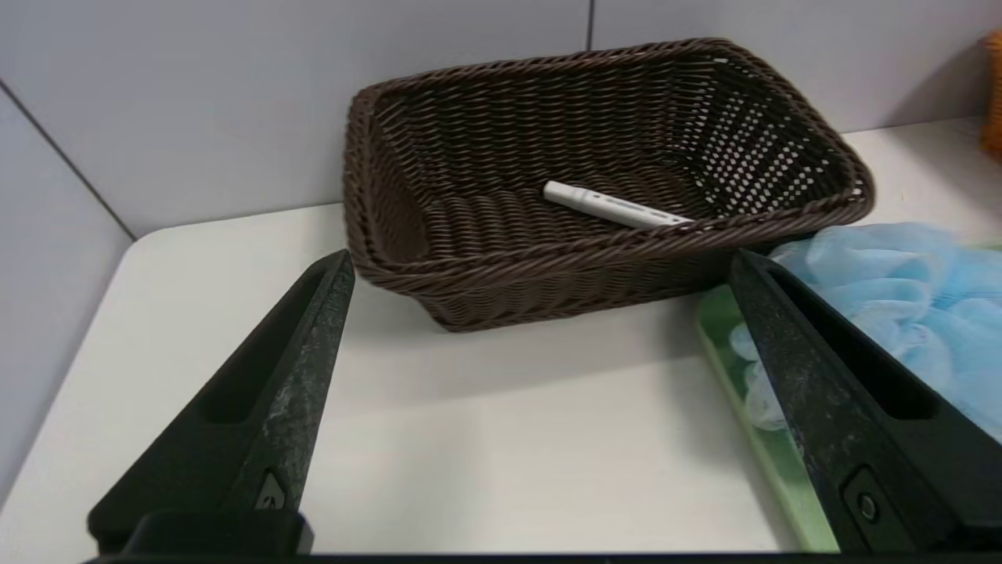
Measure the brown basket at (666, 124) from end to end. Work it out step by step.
Physical span ≈ 29.7 cm
Edges: (345, 216), (844, 144)
Span in pixels = sqrt((844 - 345)^2 + (216 - 144)^2) = 504 px
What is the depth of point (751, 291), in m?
0.11
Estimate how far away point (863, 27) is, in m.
0.39
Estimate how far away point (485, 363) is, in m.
0.33
